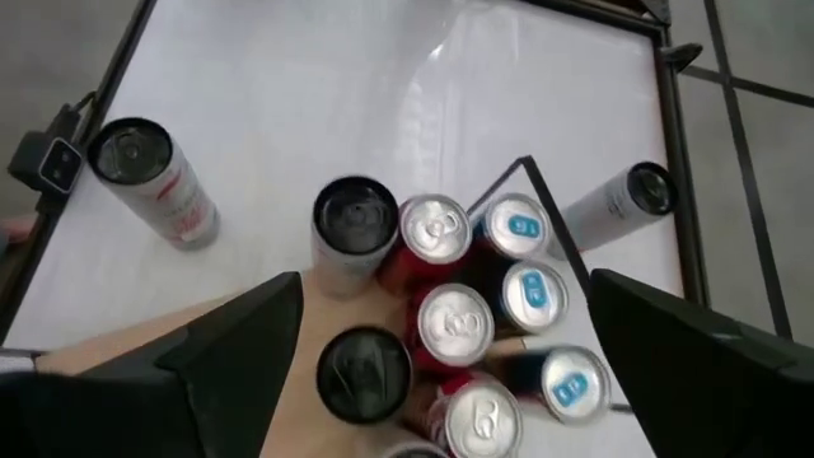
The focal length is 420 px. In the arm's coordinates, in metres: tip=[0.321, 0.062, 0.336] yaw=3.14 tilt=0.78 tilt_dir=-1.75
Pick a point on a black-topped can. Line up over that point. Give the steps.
Black-topped can: at (363, 367)
Spot straight below the gripper: (381, 355)
Gap right in the picture: about -0.011 m
Gap up in the picture: about -0.007 m
Picture right, in the arm's axes = (cos(yaw), sin(yaw)) = (cos(3.14), sin(3.14)) = (-1.000, 0.002)
Picture up, in the arm's axes = (-sin(yaw), cos(yaw)) = (-0.002, -1.000)
Move = gap right * picture right + gap up * picture up = -0.011 * (-1.000, 0.002) + (-0.007) * (-0.002, -1.000) = (0.011, 0.007) m
Goal = tip + move = (0.321, 0.062) + (0.011, 0.007) = (0.332, 0.069) m
Length of the move = sqrt(0.011^2 + 0.007^2) = 0.013 m
Lined up already (within 0.02 m)? 0.013 < 0.02, so yes
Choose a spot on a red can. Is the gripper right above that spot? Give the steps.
Red can: at (450, 322)
Spot straight below the gripper: (381, 355)
Gap right in the picture: about 0.050 m
Gap up in the picture: about 0.025 m
Picture right, in the arm's axes = (cos(yaw), sin(yaw)) = (cos(3.14), sin(3.14)) = (-1.000, 0.002)
Picture up, in the arm's axes = (-sin(yaw), cos(yaw)) = (-0.002, -1.000)
Move = gap right * picture right + gap up * picture up = 0.050 * (-1.000, 0.002) + 0.025 * (-0.002, -1.000) = (-0.050, -0.025) m
Goal = tip + move = (0.321, 0.062) + (-0.050, -0.025) = (0.271, 0.037) m
Length of the move = sqrt((-0.050)^2 + (-0.025)^2) = 0.056 m
Lined up (within 0.02 m)? 0.056 >= 0.02, so no
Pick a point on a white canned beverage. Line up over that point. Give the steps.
White canned beverage: at (634, 199)
Spot straight below the gripper: (381, 355)
Gap right in the picture: about 0.227 m
Gap up in the picture: about 0.140 m
Picture right, in the arm's axes = (cos(yaw), sin(yaw)) = (cos(3.14), sin(3.14)) = (-1.000, 0.002)
Picture up, in the arm's axes = (-sin(yaw), cos(yaw)) = (-0.002, -1.000)
Move = gap right * picture right + gap up * picture up = 0.227 * (-1.000, 0.002) + 0.140 * (-0.002, -1.000) = (-0.227, -0.140) m
Goal = tip + move = (0.321, 0.062) + (-0.227, -0.140) = (0.094, -0.078) m
Length of the move = sqrt((-0.227)^2 + (-0.140)^2) = 0.267 m
Lined up already (within 0.02 m)? 0.267 >= 0.02, so no
